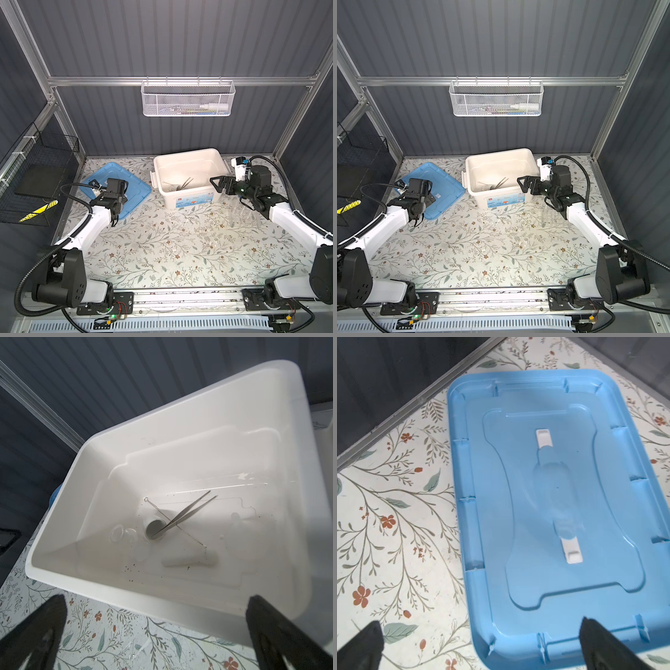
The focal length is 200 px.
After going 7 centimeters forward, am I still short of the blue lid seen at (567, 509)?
Yes
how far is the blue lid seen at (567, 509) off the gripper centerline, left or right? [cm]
Right: 10.5 centimeters
